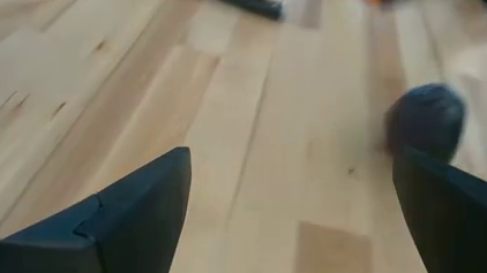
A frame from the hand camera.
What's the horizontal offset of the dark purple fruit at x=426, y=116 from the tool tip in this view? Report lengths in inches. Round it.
right: 4 in

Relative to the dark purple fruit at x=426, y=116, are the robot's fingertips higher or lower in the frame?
lower

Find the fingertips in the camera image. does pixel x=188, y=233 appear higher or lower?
lower

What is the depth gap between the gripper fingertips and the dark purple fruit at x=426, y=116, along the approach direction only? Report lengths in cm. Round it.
approximately 14 cm

